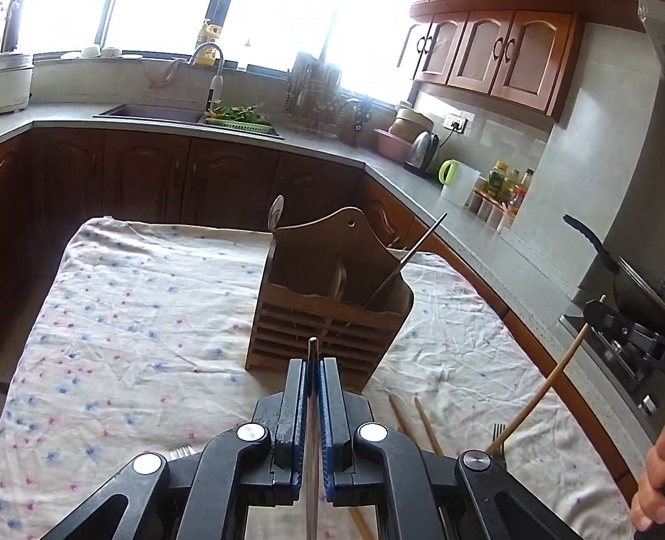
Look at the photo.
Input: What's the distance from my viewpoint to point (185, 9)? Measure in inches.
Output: 51.8 in
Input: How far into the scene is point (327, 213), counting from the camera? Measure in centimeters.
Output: 144.9 cm
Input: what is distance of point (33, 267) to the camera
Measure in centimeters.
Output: 110.8 cm
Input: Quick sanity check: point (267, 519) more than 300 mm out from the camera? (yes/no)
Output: No
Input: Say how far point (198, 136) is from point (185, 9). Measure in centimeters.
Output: 102.6 cm
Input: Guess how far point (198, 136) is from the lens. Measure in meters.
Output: 1.111 m
